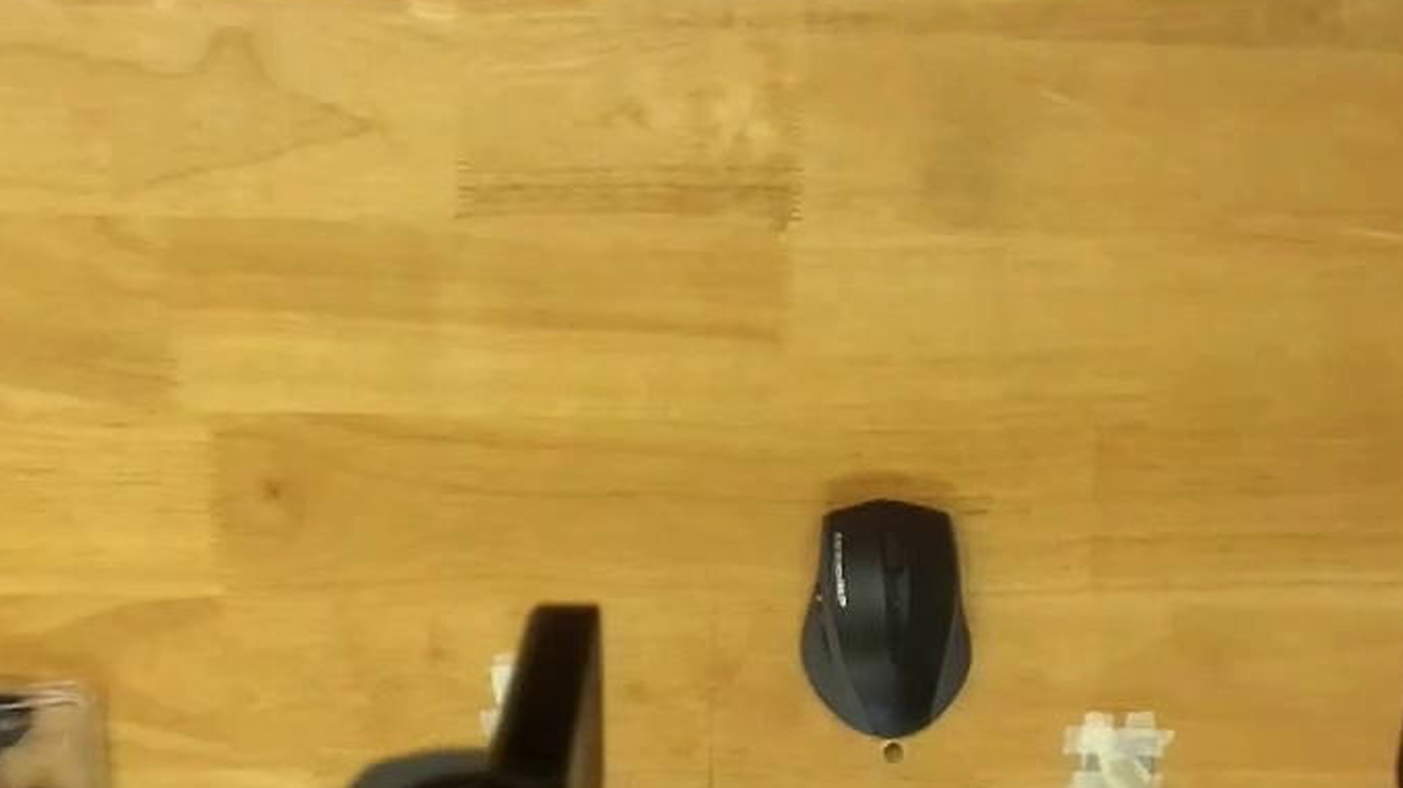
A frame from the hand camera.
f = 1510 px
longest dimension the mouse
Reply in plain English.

Best guess, 104 mm.

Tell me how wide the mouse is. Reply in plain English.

Just about 66 mm.

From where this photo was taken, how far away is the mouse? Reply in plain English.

That's 608 mm.

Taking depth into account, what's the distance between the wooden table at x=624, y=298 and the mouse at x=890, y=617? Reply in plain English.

The distance is about 167 mm.

